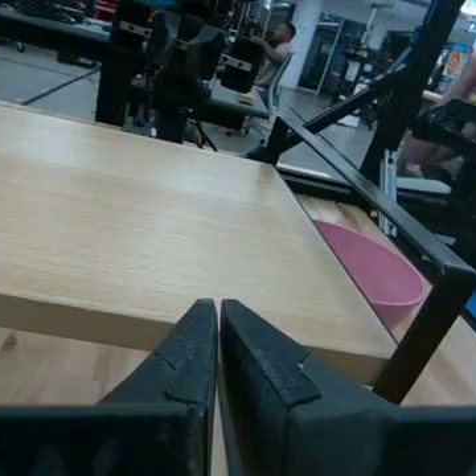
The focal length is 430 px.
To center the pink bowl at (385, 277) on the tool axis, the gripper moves 189 millimeters to the right and 119 millimeters down.
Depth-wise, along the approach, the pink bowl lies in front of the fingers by 284 millimeters.
